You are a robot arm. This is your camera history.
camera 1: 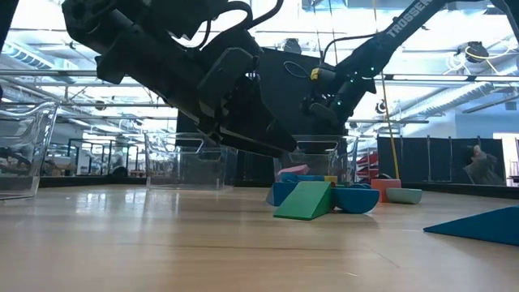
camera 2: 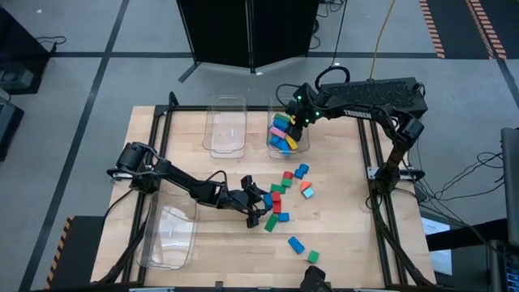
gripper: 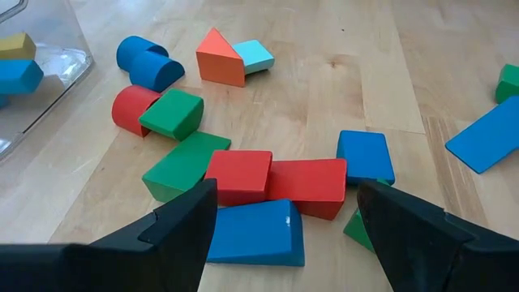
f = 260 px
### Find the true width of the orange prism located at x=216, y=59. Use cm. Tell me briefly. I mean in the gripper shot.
Roughly 4.5 cm.

